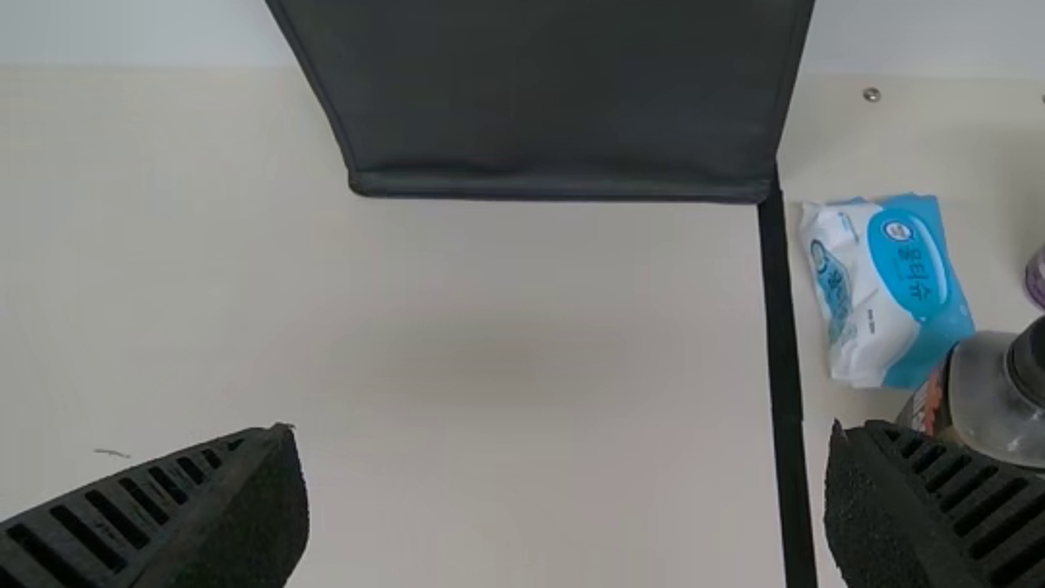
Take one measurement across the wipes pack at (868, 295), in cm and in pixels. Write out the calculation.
True span ≈ 8.3 cm
Opposite edges: (819, 306), (955, 276)
Span in the image = sqrt((955 - 819)^2 + (306 - 276)^2) = 139 px
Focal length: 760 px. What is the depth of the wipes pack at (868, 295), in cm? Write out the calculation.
Depth = focal length * true span / span in the image = 760 * 8.3 / 139 = 45.4 cm
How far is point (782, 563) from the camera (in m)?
0.432
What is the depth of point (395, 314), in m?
0.496
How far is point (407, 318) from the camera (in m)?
0.494
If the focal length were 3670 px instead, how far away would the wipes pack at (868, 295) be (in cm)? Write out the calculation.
Depth = focal length * true span / span in the image = 3670 * 8.3 / 139 = 219.1 cm
